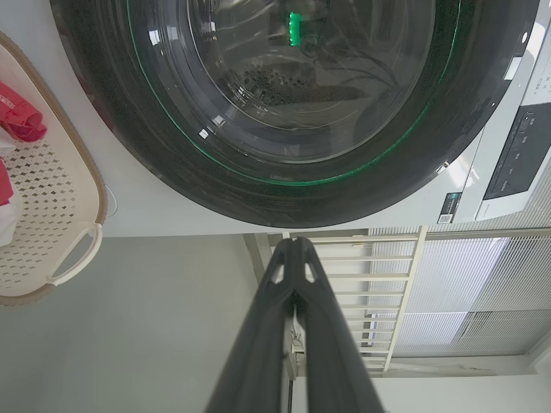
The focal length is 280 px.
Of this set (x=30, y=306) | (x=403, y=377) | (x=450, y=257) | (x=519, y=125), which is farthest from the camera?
(x=403, y=377)

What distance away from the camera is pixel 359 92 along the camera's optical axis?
37.6 cm

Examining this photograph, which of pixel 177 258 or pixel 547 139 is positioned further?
pixel 177 258

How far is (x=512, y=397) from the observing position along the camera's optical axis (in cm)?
197.3

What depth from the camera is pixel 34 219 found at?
1.526ft

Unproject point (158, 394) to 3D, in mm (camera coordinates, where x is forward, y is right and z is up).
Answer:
(830, -359, -574)

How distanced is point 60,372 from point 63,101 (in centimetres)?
49.1

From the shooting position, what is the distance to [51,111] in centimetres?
38.1

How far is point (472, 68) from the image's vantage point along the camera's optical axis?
0.911ft

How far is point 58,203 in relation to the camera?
0.466 m

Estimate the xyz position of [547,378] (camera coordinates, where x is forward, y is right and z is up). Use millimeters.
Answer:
(2007, 2282, -1445)

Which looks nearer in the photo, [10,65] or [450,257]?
[10,65]

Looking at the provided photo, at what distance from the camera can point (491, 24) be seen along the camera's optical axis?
0.837 ft

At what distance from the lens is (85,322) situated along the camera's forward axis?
1.925 feet

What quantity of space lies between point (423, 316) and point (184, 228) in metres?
2.272

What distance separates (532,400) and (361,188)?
2921mm

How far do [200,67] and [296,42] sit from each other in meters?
0.129

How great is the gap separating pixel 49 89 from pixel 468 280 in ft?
7.553

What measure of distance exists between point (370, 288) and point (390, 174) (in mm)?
1670

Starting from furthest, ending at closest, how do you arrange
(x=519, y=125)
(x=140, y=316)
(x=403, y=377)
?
(x=403, y=377) > (x=140, y=316) > (x=519, y=125)

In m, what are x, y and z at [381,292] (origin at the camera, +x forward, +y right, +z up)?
(1.785, 0.710, -0.576)

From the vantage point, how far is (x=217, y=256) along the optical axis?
1350mm

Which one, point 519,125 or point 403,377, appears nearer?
point 519,125
